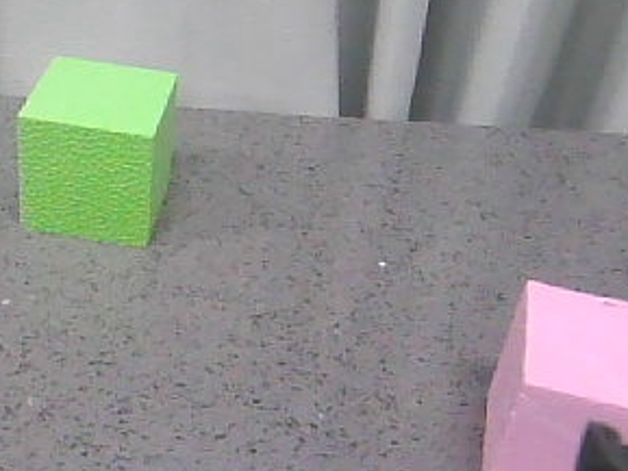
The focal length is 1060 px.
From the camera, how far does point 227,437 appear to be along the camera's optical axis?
0.398m

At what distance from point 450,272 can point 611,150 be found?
16.8 cm

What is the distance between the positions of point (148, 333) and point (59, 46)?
8.51 inches

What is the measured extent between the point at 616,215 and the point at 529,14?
0.126m

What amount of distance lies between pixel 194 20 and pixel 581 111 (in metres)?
0.251

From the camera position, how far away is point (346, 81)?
2.059 ft

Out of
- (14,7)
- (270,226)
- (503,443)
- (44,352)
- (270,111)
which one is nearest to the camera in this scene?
(503,443)

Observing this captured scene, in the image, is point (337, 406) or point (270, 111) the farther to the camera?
point (270, 111)

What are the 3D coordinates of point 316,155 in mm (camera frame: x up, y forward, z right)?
(43, 578, 1)

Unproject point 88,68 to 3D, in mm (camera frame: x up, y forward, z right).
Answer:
(78, 494, -106)

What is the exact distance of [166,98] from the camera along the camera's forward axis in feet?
1.580

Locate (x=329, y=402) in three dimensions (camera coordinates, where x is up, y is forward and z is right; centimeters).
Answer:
(-6.6, 42.2, 0.6)

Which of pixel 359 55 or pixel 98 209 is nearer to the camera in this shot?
pixel 98 209

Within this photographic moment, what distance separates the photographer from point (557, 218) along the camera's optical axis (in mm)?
558

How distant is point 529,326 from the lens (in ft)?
1.255

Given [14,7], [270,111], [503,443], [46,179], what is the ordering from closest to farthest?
[503,443]
[46,179]
[14,7]
[270,111]

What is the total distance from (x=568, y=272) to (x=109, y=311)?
219 millimetres

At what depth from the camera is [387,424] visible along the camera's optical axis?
1.366ft

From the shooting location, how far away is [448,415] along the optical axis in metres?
0.426

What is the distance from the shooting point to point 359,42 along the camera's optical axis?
617 millimetres

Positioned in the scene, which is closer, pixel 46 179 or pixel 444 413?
pixel 444 413

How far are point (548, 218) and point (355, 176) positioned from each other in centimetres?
9.9

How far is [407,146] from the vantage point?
1.963ft
